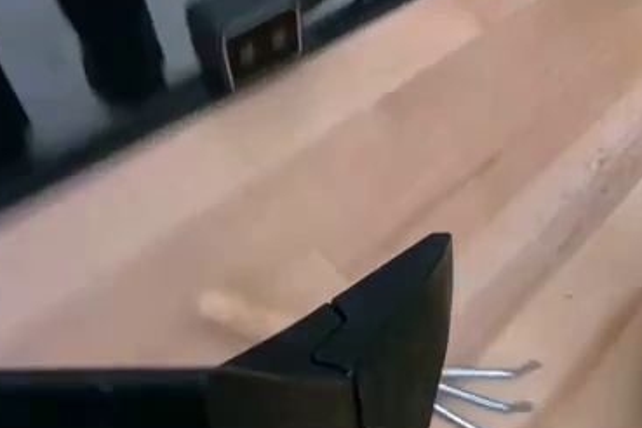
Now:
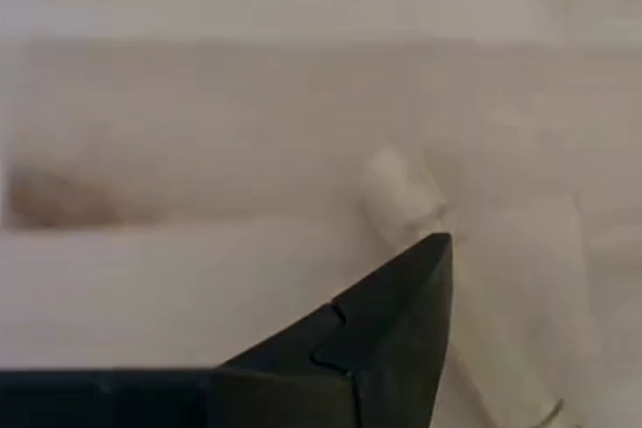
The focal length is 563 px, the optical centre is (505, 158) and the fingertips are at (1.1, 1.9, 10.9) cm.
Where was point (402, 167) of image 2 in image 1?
[219, 295]
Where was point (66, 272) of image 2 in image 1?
out of view
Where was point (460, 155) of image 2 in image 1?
[244, 269]
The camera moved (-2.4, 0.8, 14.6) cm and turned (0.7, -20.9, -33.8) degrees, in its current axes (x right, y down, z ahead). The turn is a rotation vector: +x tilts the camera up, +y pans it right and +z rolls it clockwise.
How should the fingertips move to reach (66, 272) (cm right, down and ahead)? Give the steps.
Same point in image 1: out of view, so can't triangulate
Estimated depth ≈ 12.5 cm
Right of the camera ≈ -9.9 cm
Down from the camera ≈ 2.6 cm
From the fingertips = (right, down, depth) − fingertips = (-9.9, 2.6, 12.5) − (1.1, 1.9, 10.9) = (-11.0, 0.7, 1.6) cm
If I closed now, would that point be between the fingertips? no
